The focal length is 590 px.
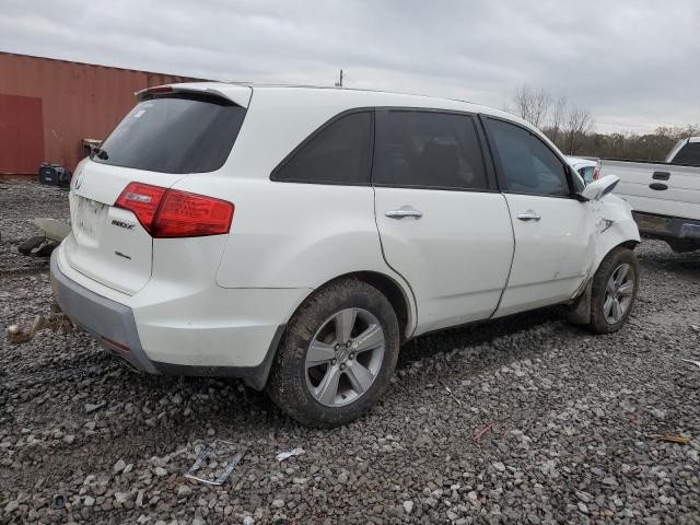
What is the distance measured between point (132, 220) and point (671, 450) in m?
2.92

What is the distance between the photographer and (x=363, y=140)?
3.06 meters

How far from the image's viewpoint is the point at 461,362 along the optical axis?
4039 mm

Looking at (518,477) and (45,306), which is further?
(45,306)

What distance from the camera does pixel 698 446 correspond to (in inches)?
122

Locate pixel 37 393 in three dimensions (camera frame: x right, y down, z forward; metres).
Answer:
(-1.71, 0.71, 3.20)

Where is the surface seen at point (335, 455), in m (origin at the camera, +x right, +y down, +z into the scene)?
(-0.07, 0.93, 2.83)

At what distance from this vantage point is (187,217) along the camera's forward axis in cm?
246

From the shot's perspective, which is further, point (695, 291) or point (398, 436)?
point (695, 291)

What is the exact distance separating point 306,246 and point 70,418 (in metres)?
1.54

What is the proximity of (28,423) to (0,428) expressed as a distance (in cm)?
12

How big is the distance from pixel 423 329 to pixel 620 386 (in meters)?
1.48

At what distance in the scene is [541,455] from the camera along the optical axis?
2.94m

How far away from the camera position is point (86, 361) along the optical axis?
362 centimetres

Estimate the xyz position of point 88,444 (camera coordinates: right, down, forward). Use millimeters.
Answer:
(-1240, 862, 2775)

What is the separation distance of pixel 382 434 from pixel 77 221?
6.40ft

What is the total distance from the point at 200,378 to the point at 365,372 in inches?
40.1

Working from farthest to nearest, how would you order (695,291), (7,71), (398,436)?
(7,71) > (695,291) > (398,436)

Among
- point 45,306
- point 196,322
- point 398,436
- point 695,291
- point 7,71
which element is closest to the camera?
point 196,322

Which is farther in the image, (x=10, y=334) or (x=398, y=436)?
(x=10, y=334)

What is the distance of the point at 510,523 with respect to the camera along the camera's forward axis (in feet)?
7.98

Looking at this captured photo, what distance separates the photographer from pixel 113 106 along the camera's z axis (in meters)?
14.7

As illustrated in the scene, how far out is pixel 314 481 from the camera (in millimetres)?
2617
